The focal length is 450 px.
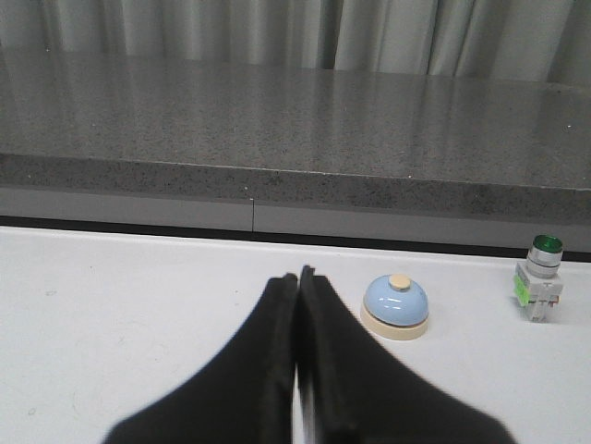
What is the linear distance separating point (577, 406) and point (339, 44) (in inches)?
32.83

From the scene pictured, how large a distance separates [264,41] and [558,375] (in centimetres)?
86.4

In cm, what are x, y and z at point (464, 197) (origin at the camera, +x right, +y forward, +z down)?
(18.8, 50.7, -0.4)

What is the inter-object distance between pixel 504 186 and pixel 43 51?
3.402ft

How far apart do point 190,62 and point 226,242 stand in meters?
0.624

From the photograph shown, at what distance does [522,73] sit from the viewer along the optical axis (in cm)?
106.6

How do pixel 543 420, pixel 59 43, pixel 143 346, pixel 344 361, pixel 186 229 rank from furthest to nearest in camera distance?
pixel 59 43 > pixel 186 229 > pixel 143 346 > pixel 543 420 > pixel 344 361

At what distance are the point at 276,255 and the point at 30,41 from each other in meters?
0.919

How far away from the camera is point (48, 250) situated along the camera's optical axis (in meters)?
0.511

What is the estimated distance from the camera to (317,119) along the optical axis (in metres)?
0.684

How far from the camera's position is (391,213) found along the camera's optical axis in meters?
0.535

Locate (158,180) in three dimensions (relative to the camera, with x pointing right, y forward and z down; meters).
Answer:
(-0.157, 0.516, -0.023)

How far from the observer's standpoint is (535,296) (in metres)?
0.430

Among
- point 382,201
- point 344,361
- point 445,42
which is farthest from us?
point 445,42

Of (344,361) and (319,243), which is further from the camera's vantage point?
(319,243)

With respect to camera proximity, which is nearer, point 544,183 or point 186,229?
point 544,183

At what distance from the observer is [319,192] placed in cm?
51.4

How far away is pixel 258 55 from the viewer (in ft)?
3.394

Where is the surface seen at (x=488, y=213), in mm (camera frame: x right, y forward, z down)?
(218, 514, 13)

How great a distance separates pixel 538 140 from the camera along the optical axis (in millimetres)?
639

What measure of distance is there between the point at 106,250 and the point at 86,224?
6.2cm

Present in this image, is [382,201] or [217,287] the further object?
[382,201]

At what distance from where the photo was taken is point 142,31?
3.417ft
